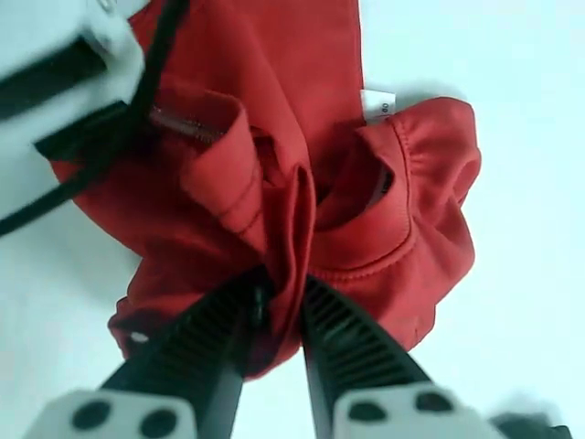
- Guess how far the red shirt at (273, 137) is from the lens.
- 169 millimetres
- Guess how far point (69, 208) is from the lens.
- 197 millimetres
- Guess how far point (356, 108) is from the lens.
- 204 millimetres
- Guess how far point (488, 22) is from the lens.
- 210 millimetres
